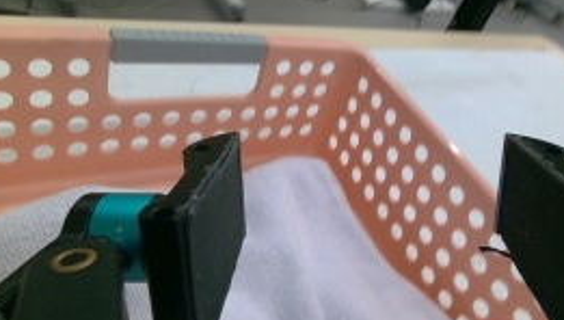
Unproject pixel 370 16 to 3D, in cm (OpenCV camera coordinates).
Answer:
(44.0, -71.1, 226.7)

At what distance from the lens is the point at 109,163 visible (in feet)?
0.856

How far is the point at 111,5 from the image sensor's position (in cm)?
164.2

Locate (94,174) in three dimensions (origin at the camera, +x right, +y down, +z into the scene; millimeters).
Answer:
(-99, 7, 260)

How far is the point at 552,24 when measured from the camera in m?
3.099

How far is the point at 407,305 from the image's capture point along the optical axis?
0.805 feet

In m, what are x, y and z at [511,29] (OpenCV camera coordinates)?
(1.405, -0.801, 2.726)

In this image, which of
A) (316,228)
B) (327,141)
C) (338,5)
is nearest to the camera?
(316,228)

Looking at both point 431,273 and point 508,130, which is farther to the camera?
point 508,130

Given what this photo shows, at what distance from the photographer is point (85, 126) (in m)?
0.240

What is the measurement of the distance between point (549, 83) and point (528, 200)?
0.582 meters

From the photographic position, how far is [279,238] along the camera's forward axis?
0.259m

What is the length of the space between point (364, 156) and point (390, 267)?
0.222 ft

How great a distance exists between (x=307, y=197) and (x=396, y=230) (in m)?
0.056

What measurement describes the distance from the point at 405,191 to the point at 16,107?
0.641ft

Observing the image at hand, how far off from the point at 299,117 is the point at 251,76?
0.100 m

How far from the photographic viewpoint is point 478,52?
574 mm

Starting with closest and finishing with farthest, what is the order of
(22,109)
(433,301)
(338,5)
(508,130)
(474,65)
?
1. (22,109)
2. (433,301)
3. (508,130)
4. (474,65)
5. (338,5)

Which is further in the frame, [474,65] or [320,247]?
[474,65]

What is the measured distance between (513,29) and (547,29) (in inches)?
17.46

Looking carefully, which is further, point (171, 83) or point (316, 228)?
point (171, 83)

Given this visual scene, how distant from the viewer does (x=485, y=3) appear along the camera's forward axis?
1.442 m

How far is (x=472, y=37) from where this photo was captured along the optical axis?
66.8cm
